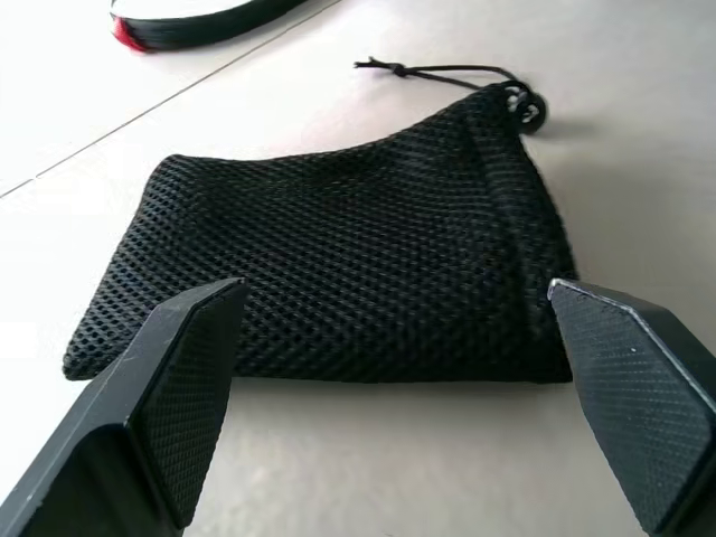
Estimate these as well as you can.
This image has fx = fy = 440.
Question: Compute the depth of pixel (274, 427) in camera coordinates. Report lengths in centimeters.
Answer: about 12.1 centimeters

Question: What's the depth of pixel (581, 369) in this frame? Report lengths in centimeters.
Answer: about 9.0 centimeters

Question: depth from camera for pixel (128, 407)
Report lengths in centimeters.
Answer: about 5.7 centimeters

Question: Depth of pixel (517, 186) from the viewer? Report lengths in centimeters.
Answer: about 14.3 centimeters

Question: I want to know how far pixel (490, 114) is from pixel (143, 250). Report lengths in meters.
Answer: about 0.138 meters

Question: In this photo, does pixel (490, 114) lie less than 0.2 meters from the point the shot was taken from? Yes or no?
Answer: yes

